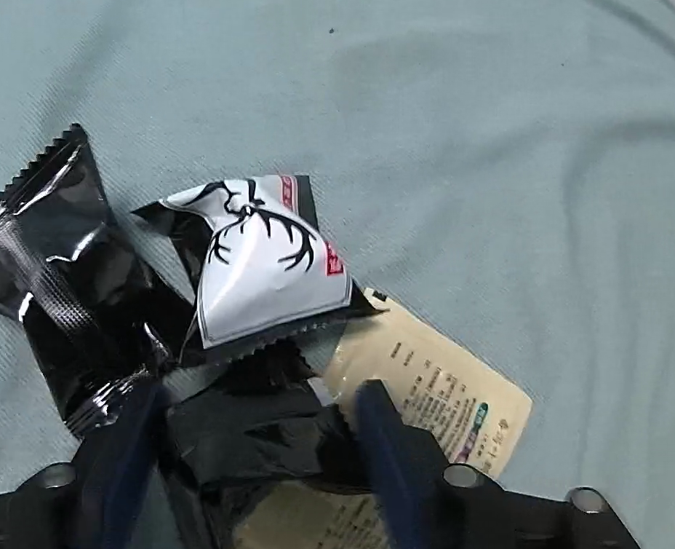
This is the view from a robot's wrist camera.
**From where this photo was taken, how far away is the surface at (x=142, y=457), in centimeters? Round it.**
approx. 8 cm

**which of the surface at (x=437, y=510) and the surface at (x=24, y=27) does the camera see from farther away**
the surface at (x=24, y=27)

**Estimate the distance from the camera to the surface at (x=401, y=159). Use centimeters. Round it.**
approx. 16 cm

